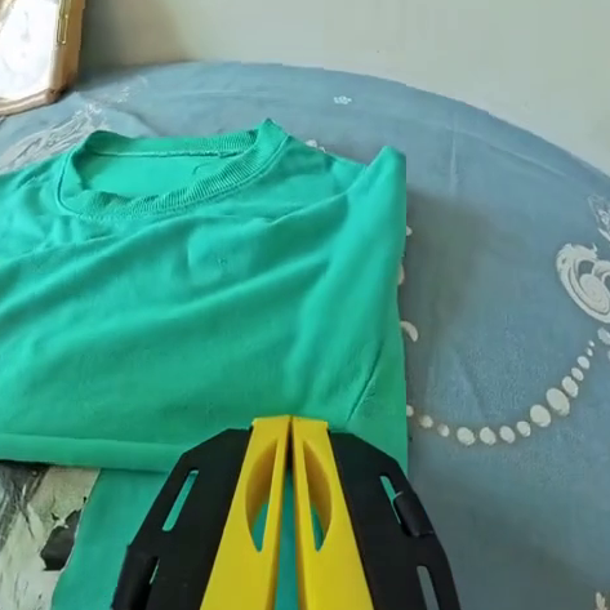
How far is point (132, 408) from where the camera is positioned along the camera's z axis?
28.9 cm

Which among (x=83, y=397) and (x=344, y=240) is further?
(x=344, y=240)

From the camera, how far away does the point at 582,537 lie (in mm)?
226

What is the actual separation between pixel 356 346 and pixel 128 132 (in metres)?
0.63

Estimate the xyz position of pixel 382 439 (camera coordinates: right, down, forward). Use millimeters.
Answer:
(65, 106, 279)

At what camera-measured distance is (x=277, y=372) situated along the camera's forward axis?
316 mm

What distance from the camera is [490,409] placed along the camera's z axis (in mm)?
310

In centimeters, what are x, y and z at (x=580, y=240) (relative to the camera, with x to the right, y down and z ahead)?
(43.8, -14.0, 50.6)

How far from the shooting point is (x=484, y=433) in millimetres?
293

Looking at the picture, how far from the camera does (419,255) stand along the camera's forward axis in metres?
0.43

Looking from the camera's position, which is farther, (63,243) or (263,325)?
(63,243)

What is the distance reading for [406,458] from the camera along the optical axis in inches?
10.87

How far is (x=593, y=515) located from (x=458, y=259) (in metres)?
0.32

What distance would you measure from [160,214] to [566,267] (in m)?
0.55

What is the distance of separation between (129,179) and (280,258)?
30.7 centimetres

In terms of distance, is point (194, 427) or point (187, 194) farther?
point (187, 194)

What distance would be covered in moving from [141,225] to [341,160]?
11.34 inches

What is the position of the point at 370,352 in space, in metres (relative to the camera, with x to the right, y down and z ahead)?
(0.060, 0.042, 0.332)

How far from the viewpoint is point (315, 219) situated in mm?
449

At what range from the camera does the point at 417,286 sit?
15.80 inches

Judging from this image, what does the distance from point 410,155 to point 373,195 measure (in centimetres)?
17.0
